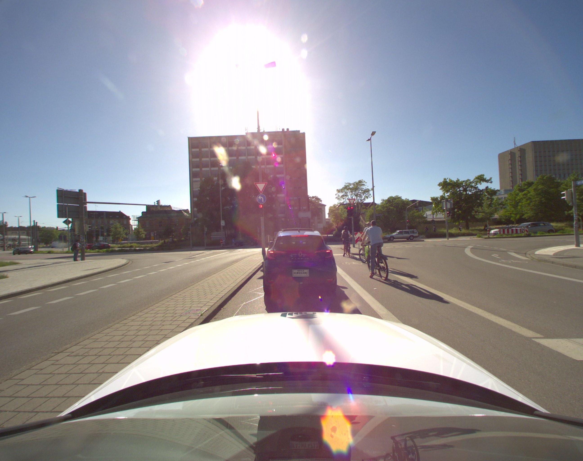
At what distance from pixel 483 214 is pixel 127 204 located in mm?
50005

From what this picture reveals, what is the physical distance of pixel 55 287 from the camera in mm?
7484

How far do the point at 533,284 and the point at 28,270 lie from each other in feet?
79.4

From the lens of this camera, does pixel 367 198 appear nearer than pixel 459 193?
No

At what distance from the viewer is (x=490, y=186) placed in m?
43.0

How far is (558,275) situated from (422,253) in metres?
5.99

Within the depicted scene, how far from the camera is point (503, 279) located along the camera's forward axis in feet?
20.9

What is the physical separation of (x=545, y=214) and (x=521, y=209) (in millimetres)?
10073

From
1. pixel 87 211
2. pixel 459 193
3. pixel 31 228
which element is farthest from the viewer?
pixel 31 228

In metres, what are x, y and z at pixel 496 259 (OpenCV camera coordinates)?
(9.08, 1.36, 9.88)

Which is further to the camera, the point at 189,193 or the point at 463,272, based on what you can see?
the point at 189,193

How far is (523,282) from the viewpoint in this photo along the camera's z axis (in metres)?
5.91

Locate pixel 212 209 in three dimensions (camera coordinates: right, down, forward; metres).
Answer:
(-18.84, -4.37, 49.53)

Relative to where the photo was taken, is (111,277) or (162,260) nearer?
(111,277)

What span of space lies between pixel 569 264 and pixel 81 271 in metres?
21.4

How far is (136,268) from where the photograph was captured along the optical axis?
1157 centimetres

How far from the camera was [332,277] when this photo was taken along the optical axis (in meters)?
5.09

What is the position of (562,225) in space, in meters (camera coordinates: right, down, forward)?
(50.79, -0.76, 41.56)

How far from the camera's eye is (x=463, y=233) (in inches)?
1419

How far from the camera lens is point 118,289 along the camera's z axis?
6.58 meters

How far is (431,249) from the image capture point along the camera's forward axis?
14.1 meters

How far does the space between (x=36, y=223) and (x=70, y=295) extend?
74.5 meters

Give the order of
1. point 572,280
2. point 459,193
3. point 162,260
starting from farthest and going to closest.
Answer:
1. point 459,193
2. point 162,260
3. point 572,280
